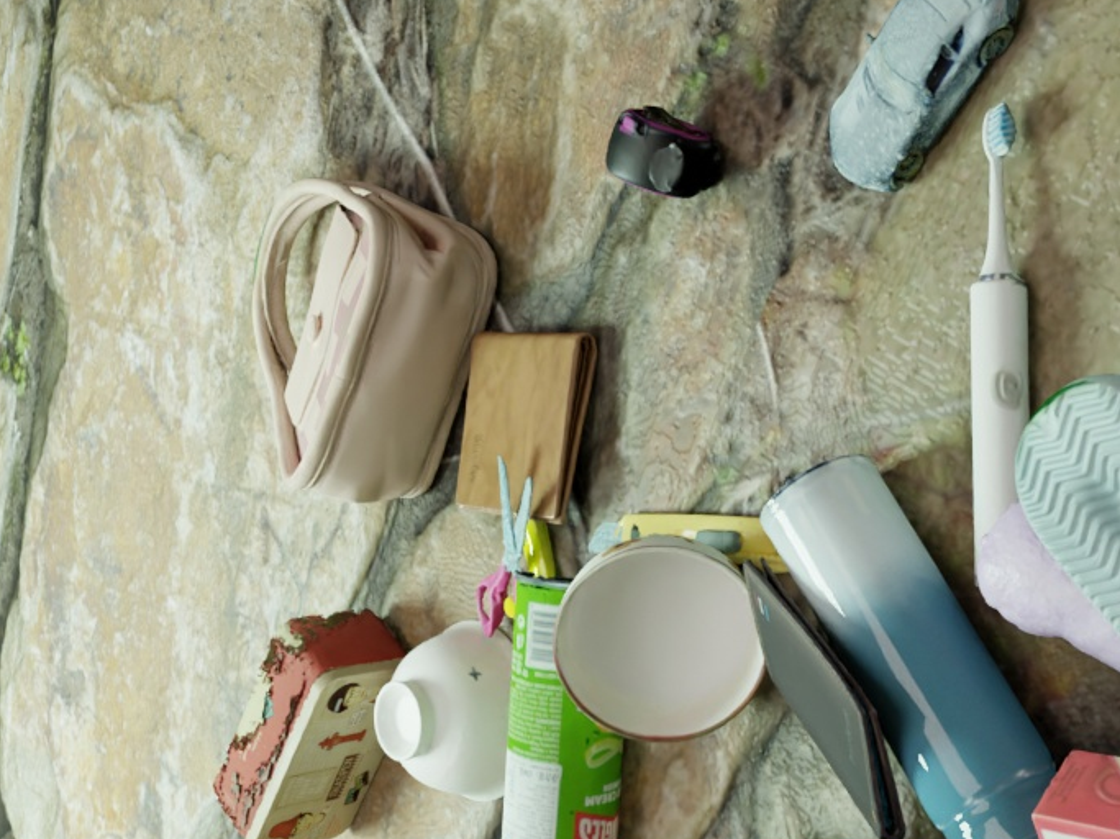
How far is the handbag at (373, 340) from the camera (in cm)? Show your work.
Edge pixels: (373, 186), (373, 502)
Actual size ≈ 21.4 cm
Size in pixels = 502 - 186 = 316 px
Focal length ≈ 1500 px
Depth = focal length * actual size / size in pixels = 1500 * 21.4 / 316 = 101.6 cm
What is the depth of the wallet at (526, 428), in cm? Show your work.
Edge pixels: (574, 331), (550, 523)
Actual size ≈ 11.8 cm
Size in pixels = sqrt((574 - 550)^2 + (523 - 331)^2) = 193 px
Depth = focal length * actual size / size in pixels = 1500 * 11.8 / 193 = 91.7 cm
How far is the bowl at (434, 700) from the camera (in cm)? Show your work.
Edge pixels: (470, 620), (470, 801)
Actual size ≈ 11.5 cm
Size in pixels = 801 - 620 = 181 px
Depth = focal length * actual size / size in pixels = 1500 * 11.5 / 181 = 95.3 cm
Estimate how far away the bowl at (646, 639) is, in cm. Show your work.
Edge pixels: (553, 645), (761, 645)
Actual size ≈ 11.1 cm
Size in pixels = 761 - 553 = 208 px
Depth = focal length * actual size / size in pixels = 1500 * 11.1 / 208 = 80.0 cm
